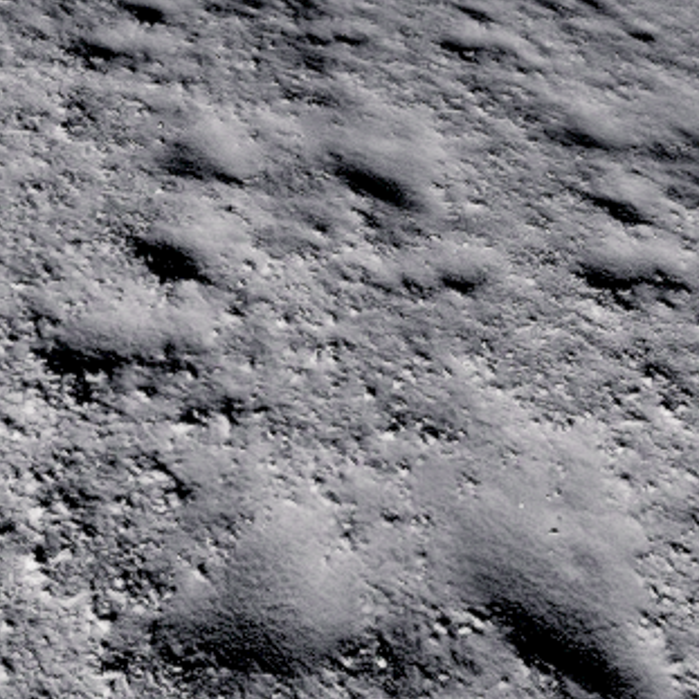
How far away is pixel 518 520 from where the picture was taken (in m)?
4.62

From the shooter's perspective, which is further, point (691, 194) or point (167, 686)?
point (691, 194)

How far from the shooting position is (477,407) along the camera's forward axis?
5.14 meters

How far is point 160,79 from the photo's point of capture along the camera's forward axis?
297 inches

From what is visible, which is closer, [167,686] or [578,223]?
[167,686]

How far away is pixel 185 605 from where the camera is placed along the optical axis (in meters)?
4.31

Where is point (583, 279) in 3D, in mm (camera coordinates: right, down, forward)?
(2045, -612, 5992)

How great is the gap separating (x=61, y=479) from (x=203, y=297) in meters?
1.59

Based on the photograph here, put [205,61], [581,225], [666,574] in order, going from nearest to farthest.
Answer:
[666,574]
[581,225]
[205,61]

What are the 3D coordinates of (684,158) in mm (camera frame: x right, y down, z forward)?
(3702, -2109, 7252)

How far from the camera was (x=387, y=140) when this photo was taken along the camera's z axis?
7131mm

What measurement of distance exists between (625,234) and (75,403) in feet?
15.5

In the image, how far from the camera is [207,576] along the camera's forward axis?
14.5ft

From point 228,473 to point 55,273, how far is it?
220cm

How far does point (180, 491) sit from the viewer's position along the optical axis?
473cm

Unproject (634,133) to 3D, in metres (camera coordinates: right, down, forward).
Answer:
(3.24, -2.45, 7.50)

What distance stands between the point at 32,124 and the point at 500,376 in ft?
15.9

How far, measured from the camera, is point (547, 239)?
20.7 ft

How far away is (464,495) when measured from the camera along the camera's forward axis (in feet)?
15.5

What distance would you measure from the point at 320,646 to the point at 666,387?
3.05 meters

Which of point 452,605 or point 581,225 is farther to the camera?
point 581,225

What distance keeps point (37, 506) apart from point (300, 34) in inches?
237

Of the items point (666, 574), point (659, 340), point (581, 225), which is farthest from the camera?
point (581, 225)
